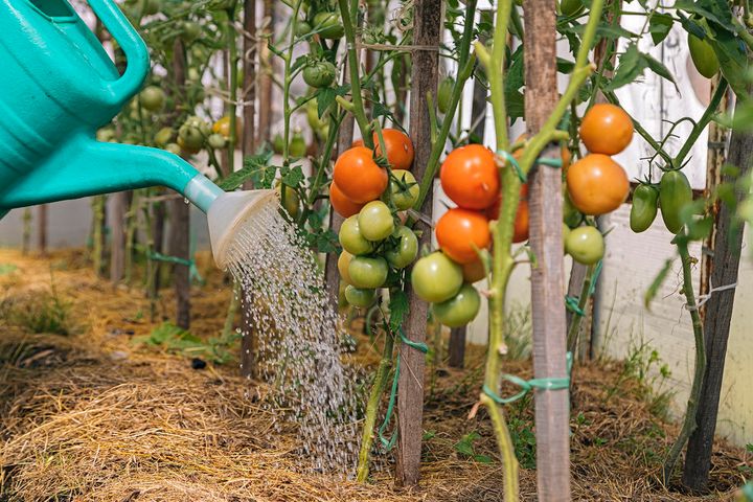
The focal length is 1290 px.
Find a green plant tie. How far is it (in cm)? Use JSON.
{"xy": [394, 391], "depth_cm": 168.9}
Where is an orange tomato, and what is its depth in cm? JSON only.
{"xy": [471, 177], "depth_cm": 132.2}
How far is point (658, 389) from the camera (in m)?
2.144
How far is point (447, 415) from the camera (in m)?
1.960
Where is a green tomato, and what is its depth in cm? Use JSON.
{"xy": [674, 199], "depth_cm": 150.8}
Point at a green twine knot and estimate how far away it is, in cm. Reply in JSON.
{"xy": [531, 385], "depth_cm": 132.5}
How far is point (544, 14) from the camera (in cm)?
131.7
